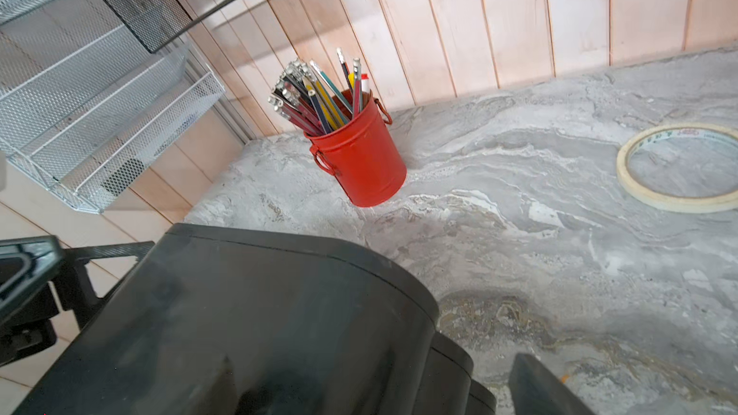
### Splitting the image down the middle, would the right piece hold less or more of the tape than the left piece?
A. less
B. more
B

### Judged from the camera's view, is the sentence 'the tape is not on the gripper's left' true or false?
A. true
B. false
A

